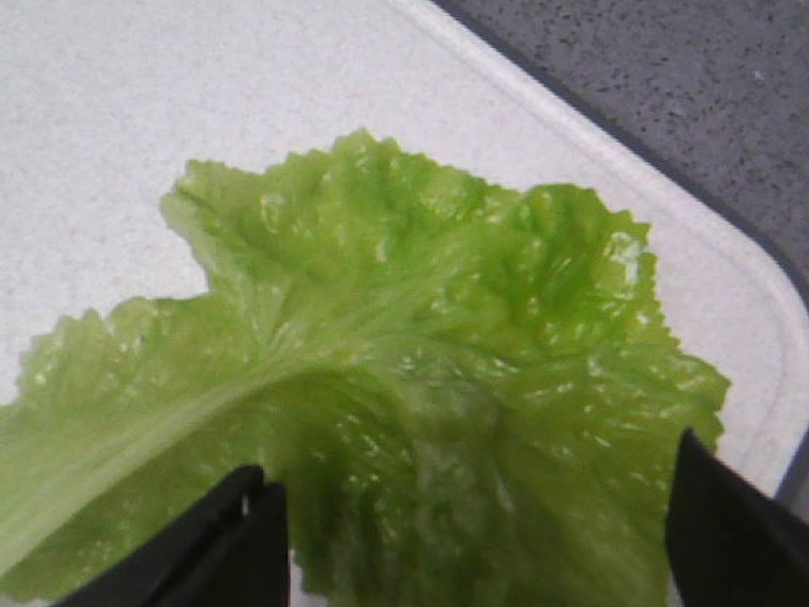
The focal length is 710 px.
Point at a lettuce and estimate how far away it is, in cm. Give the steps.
Position in the image: (437, 347)
Edges: (33, 345), (718, 433)
Size in pixels = √((718 - 33)² + (433 - 345)²) = 691 px
Physical size ≈ 14.1 cm
Distance from the camera = focal length × physical size / size in pixels = 710 × 14.1 / 691 = 14.5 cm
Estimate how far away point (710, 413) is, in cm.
15.4
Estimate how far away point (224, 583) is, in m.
0.092
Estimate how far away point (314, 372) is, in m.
0.145
